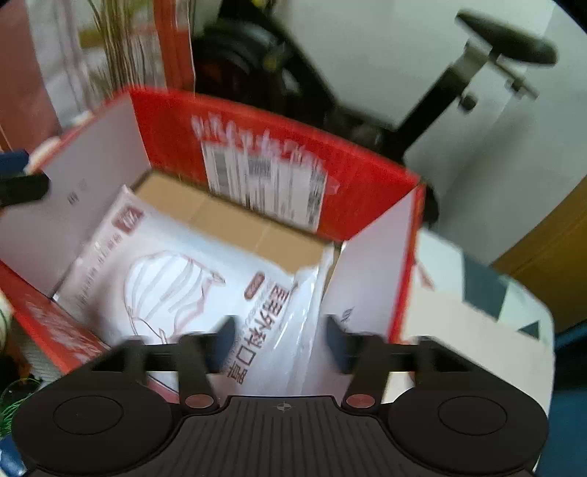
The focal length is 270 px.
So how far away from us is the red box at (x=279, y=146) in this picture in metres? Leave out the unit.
0.22

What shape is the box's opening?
It is rectangular.

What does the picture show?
A black gripper is in front of an open red cardboard box with a white plastic bag inside, with other items blurred around it.

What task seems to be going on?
Packing or unpacking a box

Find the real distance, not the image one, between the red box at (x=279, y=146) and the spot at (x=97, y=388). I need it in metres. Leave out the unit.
0.22

